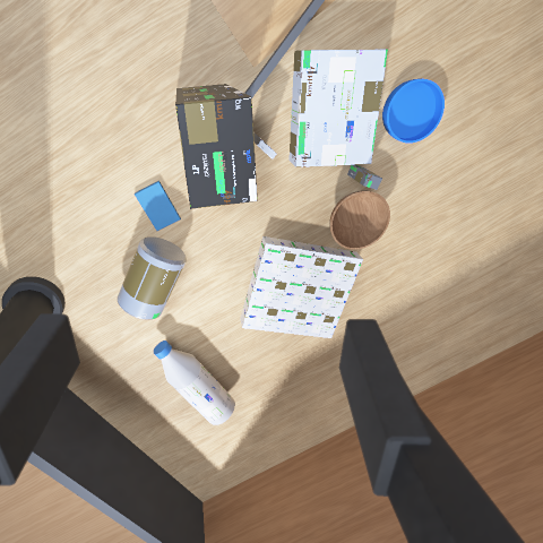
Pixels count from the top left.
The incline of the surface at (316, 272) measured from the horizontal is 0 degrees.
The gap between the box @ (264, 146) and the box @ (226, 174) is 0.026 metres.
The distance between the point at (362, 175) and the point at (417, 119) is 0.126 metres.
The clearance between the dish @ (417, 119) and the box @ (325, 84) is 0.024 metres.
